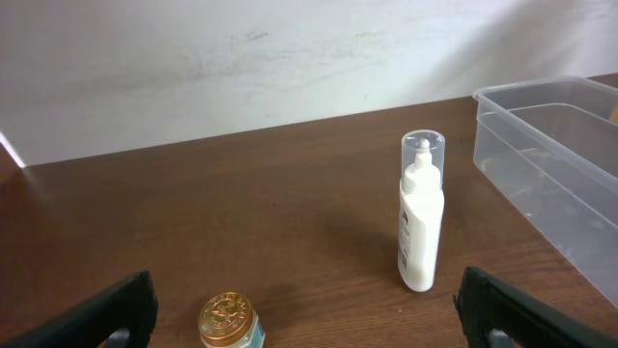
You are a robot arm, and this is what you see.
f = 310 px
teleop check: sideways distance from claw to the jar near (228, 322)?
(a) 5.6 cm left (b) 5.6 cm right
(a)
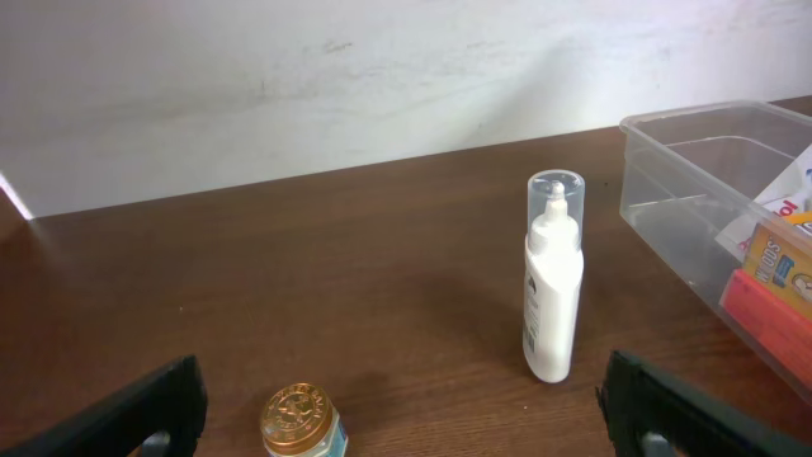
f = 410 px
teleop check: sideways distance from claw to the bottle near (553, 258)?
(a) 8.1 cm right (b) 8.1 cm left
(a)
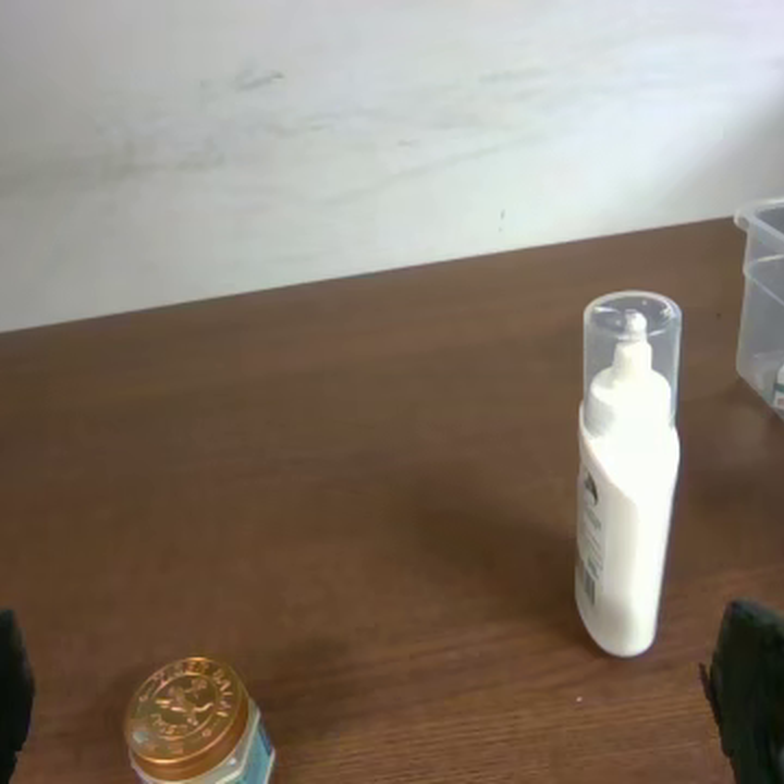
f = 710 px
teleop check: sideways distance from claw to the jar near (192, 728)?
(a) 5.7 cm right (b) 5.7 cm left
(b)
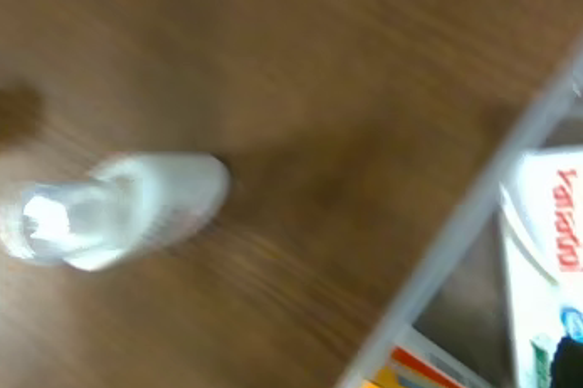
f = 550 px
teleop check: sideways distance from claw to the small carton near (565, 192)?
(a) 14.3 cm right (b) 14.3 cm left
(a)
